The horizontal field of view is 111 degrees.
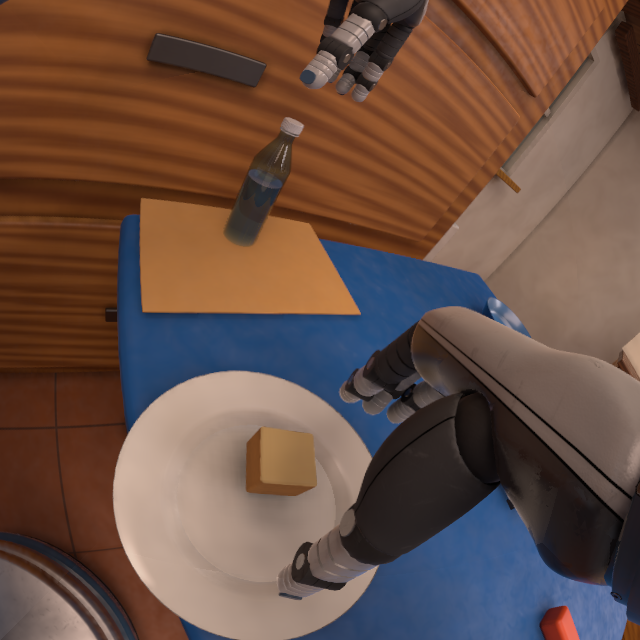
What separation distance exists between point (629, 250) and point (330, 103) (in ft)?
10.964

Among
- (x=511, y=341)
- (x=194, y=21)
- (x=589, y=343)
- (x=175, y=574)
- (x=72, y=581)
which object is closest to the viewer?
(x=511, y=341)

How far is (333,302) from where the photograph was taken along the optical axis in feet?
1.774

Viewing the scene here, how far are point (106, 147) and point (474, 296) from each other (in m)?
1.010

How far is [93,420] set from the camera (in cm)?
86.6

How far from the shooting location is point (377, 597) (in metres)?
0.260

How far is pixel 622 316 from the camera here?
2.211 meters

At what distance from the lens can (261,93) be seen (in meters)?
0.491

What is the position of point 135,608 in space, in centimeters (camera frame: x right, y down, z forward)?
(-51.6, 80.8, 56.3)

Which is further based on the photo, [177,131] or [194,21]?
[177,131]

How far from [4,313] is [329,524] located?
2.965 feet

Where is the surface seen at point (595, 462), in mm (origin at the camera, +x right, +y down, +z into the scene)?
(61, 31, 50)

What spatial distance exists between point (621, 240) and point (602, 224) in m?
0.260

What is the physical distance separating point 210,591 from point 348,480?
7.38 inches

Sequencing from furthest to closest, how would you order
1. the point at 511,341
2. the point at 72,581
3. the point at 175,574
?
1. the point at 72,581
2. the point at 175,574
3. the point at 511,341

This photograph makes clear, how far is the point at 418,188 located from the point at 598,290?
9.597 ft

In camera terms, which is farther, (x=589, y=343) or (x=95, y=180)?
(x=589, y=343)

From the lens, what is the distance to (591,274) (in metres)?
2.473

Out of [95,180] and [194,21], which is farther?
[95,180]

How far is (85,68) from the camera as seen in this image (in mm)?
314

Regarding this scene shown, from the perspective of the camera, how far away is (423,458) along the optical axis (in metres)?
0.093

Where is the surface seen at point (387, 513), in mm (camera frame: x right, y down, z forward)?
(23, 67, 99)

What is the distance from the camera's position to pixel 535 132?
1732mm
